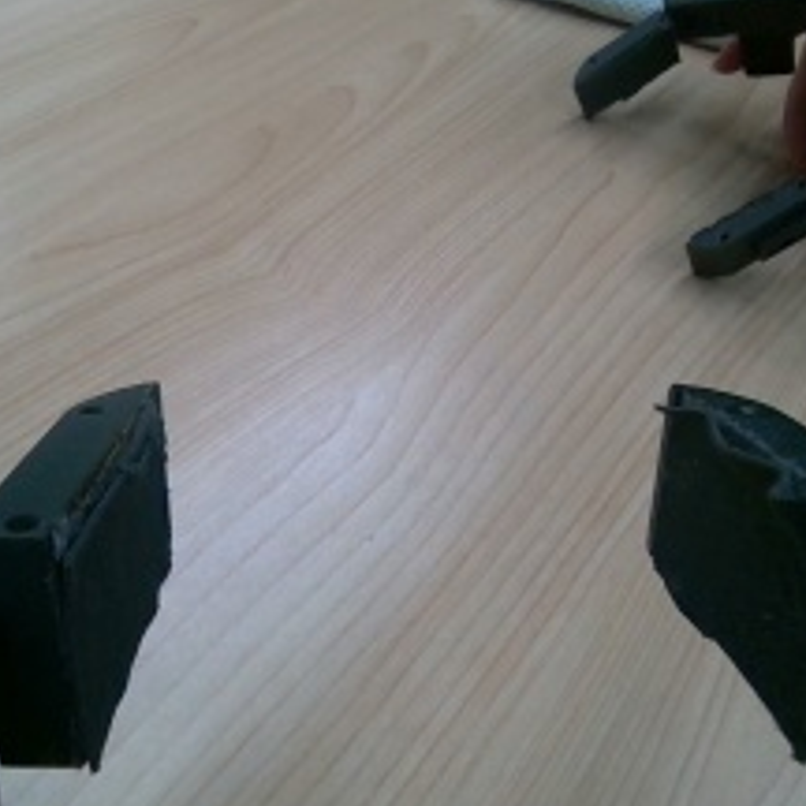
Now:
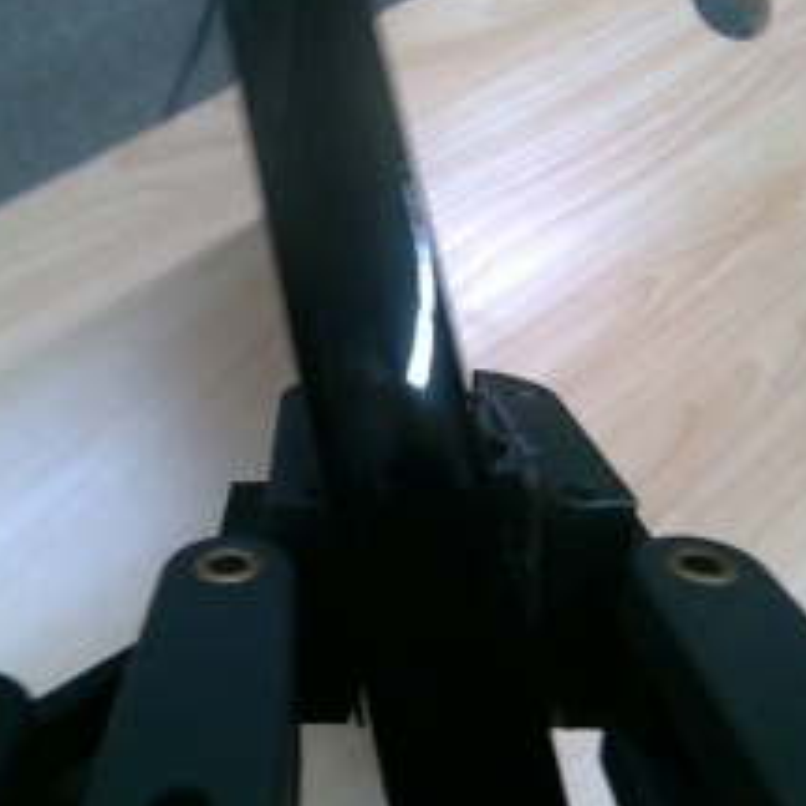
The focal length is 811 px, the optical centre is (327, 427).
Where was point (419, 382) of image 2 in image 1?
moved
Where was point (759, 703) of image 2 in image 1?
on the gripper
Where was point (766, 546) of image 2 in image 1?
[407, 266]
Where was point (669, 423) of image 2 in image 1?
[234, 146]
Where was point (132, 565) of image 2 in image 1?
out of view
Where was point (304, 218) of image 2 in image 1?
moved
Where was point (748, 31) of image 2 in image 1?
out of view
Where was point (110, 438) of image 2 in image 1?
out of view
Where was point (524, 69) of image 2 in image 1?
out of view
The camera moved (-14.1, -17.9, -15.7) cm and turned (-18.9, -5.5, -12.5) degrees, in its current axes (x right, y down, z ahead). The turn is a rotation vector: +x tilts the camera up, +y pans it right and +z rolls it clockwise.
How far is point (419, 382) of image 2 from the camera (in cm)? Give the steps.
Match in image 1: it moved, so can't triangulate
Depth ≈ 8.0 cm
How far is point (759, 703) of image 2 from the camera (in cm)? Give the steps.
Match in image 1: it moves with the camera, so can't triangulate
Depth ≈ 5.6 cm
